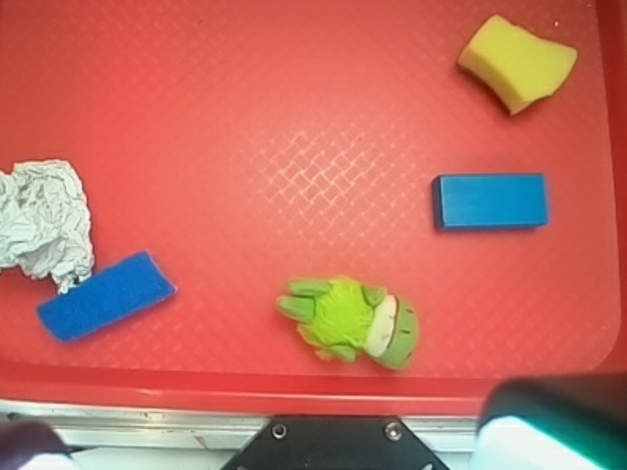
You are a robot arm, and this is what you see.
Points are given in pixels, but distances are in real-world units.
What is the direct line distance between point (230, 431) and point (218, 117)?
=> 181 millimetres.
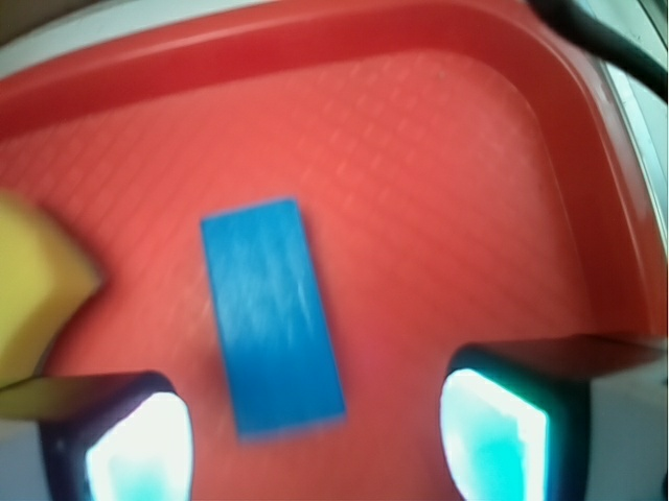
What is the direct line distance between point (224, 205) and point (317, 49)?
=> 66 millimetres.
